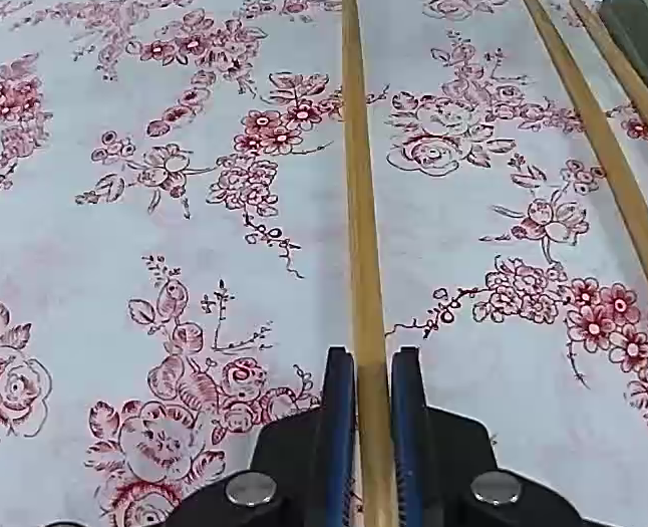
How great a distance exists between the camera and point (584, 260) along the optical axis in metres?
0.152

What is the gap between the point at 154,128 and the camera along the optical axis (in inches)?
7.05

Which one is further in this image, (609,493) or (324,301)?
(324,301)

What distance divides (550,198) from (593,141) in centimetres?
3.0

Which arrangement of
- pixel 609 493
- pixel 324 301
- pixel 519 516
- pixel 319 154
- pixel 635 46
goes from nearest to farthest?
pixel 519 516
pixel 609 493
pixel 324 301
pixel 319 154
pixel 635 46

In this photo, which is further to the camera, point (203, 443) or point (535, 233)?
point (535, 233)

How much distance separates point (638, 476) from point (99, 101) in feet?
0.610

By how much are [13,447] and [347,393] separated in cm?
7.8

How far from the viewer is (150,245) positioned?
155mm

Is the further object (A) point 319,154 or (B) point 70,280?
(A) point 319,154

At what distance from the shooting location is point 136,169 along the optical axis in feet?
0.557

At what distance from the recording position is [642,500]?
0.115 meters

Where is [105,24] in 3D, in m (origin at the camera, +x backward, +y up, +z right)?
(-0.210, 0.088, -0.083)

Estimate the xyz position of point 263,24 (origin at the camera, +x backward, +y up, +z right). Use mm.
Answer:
(-207, 84, -22)

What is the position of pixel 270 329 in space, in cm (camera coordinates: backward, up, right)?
(-14.2, -1.5, -1.2)

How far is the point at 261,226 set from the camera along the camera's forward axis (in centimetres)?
15.9

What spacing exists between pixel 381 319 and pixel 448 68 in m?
0.101

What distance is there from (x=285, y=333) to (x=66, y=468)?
0.059 meters

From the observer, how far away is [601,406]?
5.06 inches

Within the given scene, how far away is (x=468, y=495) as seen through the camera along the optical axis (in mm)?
80

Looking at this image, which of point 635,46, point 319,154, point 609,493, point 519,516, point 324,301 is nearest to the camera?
point 519,516

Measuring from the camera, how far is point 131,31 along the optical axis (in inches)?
8.14
